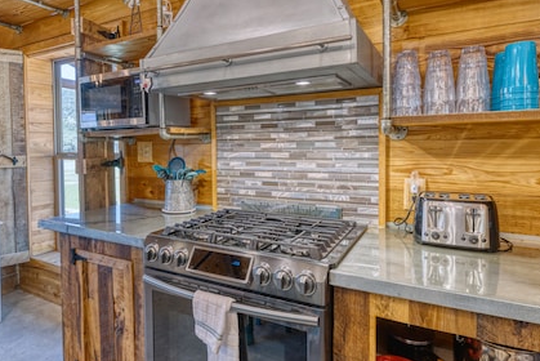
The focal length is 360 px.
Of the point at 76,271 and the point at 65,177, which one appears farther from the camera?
the point at 65,177

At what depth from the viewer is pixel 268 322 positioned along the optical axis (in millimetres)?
1236

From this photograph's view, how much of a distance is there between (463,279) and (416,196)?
540 millimetres

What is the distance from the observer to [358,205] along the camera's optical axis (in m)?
1.73

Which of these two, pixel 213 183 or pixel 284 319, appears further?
pixel 213 183

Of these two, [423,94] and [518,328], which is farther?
[423,94]

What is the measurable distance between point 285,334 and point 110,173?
1.60 m

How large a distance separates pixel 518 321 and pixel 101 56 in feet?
7.57

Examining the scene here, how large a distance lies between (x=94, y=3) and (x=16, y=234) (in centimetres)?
200

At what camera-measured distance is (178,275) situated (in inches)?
53.9

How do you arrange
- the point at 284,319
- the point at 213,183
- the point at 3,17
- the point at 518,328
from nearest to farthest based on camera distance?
1. the point at 518,328
2. the point at 284,319
3. the point at 213,183
4. the point at 3,17

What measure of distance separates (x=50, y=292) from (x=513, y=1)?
354 cm

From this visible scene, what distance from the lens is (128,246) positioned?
154 cm

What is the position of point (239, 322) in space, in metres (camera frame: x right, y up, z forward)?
(-0.11, -0.48, 1.26)

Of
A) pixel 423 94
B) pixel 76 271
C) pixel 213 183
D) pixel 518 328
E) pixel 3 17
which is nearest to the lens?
pixel 518 328

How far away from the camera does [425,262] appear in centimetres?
124

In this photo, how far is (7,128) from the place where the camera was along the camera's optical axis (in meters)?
2.81

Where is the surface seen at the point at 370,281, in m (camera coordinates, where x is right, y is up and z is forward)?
(0.28, -0.29, 1.09)

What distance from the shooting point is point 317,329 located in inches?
44.7

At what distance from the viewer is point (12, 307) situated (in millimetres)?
2831

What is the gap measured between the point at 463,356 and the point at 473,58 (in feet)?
3.40

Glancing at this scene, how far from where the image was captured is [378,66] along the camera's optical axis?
1531 mm

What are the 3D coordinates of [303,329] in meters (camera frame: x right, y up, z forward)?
(0.10, -0.45, 1.15)
